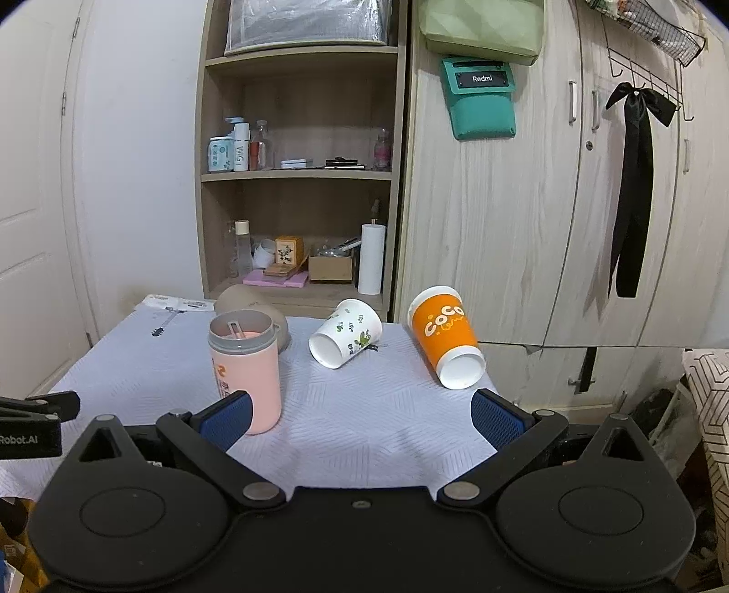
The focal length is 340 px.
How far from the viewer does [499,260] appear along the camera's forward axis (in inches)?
27.25

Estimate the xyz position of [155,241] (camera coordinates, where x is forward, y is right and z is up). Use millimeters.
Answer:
(1158, -810, 292)

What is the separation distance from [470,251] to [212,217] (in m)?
0.65

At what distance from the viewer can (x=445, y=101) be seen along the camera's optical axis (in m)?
0.56

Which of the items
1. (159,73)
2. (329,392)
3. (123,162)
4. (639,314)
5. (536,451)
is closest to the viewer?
(536,451)

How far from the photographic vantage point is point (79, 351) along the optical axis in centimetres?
117.2

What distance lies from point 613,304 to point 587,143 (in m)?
0.42

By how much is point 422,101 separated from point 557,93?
0.31 metres

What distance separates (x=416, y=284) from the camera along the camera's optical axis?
731mm

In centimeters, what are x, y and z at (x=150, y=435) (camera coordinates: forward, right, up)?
(7.6, -5.7, -3.3)

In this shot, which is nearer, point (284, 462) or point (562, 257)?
point (284, 462)

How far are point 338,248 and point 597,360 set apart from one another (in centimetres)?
82.0

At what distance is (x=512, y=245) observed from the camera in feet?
2.22

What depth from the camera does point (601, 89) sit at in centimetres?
49.0

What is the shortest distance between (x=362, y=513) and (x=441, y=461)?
0.906ft

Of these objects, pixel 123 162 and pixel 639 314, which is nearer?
pixel 639 314

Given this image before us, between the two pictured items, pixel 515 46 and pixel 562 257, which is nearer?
pixel 515 46

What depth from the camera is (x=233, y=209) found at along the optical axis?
93.1cm

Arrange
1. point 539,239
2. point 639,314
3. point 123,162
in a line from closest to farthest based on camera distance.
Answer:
point 539,239
point 639,314
point 123,162

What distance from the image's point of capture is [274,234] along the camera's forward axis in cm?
103.8

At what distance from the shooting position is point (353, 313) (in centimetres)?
43.9

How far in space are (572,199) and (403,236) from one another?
0.40 m

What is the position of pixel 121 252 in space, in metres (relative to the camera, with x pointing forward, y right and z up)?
(1.177, -1.015, 0.269)
